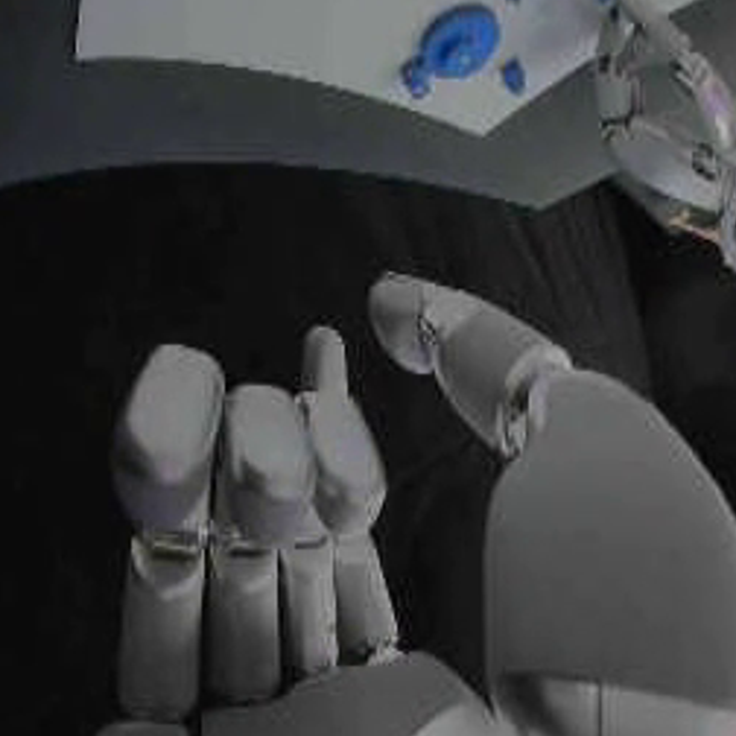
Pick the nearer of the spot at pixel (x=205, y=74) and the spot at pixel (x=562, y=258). spot at pixel (x=205, y=74)
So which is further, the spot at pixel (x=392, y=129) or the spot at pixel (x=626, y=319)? spot at pixel (x=626, y=319)
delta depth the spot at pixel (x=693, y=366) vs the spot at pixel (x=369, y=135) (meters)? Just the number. 1.72
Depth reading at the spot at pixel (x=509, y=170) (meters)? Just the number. 0.57
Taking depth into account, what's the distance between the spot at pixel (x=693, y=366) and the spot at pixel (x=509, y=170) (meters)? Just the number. 2.49
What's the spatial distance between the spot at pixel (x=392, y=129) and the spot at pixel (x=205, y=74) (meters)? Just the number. 0.20
